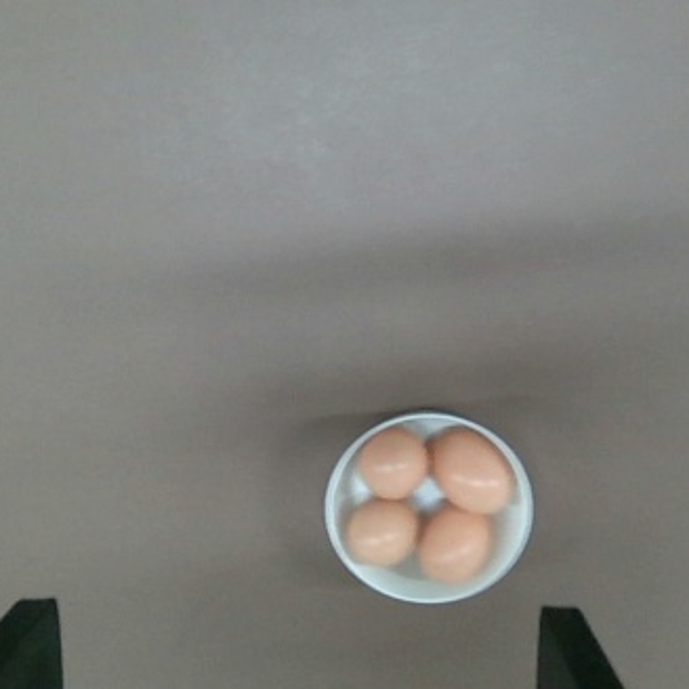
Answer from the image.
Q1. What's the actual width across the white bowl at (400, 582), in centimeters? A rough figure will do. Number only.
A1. 12

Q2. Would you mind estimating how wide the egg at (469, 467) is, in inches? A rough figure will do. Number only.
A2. 2

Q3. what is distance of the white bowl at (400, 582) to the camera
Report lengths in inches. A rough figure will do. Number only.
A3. 19

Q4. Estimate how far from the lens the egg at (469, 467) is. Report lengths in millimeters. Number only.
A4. 474

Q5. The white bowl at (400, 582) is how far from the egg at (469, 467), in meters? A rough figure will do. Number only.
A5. 0.09

